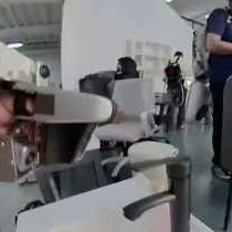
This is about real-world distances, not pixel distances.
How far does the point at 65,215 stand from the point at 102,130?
109.0cm

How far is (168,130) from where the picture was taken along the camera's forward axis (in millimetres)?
3013

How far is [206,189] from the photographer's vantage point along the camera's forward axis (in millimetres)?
1060

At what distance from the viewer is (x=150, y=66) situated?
3.909 meters

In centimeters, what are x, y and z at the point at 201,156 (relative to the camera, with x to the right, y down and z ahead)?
(95.1, 45.2, 170.5)

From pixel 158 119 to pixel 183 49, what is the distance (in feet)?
10.111

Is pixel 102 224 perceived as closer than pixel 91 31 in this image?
Yes

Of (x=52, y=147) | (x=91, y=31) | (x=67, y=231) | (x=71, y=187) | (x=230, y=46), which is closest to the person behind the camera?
(x=52, y=147)

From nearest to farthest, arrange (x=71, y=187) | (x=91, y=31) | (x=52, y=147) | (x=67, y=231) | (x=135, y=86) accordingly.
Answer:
1. (x=52, y=147)
2. (x=67, y=231)
3. (x=71, y=187)
4. (x=135, y=86)
5. (x=91, y=31)

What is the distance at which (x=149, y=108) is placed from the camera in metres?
1.656

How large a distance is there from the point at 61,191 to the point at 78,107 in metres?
1.484

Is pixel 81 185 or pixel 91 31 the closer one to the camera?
pixel 81 185

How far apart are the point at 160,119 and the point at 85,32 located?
2186 mm

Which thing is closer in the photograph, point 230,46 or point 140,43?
point 230,46

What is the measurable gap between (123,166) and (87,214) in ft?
4.127

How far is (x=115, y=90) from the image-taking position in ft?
6.271

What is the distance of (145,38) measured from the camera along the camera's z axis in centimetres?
381.5

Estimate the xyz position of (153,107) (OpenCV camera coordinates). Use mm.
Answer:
(357, -89, 1692)

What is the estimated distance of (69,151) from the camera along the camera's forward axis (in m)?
0.241

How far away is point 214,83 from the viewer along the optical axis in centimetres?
106.5

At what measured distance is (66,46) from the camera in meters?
2.712

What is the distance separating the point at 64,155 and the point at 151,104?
1.515 m

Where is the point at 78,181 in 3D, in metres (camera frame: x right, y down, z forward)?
(-0.367, 0.575, 1.567)
